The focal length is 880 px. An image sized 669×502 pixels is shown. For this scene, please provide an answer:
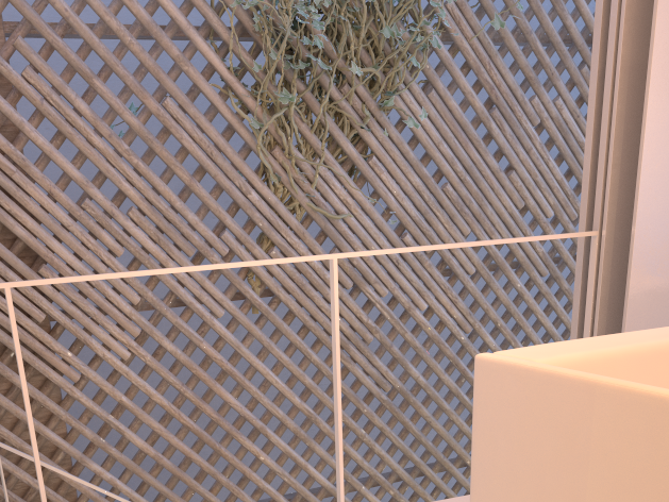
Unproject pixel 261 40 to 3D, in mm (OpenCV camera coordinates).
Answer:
(-236, -600, 3154)

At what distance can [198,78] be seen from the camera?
9.97ft

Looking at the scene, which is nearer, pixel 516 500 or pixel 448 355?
pixel 516 500

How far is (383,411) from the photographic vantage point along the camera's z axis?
11.5 ft

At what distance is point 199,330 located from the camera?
10.2 feet

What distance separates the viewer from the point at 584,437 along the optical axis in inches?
44.9

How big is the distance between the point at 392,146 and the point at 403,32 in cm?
35

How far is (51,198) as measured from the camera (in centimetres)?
285

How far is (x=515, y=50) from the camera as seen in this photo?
368cm

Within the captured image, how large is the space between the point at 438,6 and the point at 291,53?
486mm

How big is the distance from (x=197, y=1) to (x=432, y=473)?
6.01 ft

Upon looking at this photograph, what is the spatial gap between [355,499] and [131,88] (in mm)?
1643

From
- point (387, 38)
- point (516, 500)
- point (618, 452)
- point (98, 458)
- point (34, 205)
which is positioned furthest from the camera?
point (98, 458)

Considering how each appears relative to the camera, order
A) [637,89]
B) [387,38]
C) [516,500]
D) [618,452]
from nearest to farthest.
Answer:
1. [618,452]
2. [516,500]
3. [637,89]
4. [387,38]

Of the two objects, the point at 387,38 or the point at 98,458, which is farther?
the point at 98,458

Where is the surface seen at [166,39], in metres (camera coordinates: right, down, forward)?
(-0.50, -0.58, 2.99)

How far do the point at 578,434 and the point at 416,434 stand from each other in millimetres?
2414

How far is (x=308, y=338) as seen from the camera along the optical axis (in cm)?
480

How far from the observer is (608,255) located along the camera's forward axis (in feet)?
6.19

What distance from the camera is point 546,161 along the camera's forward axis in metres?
3.79

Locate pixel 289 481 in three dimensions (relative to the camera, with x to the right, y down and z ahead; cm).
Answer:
(-16, 81, 322)

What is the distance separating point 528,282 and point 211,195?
1.44m

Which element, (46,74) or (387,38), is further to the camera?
(387,38)
